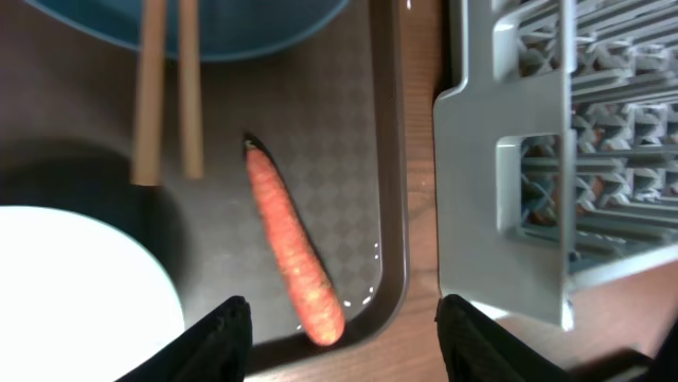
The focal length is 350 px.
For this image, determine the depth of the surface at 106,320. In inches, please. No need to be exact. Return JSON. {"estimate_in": 7}
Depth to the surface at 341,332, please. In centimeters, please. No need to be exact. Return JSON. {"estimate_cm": 22}
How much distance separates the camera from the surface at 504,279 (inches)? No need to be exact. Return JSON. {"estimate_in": 9}
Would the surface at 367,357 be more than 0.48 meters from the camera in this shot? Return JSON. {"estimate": false}
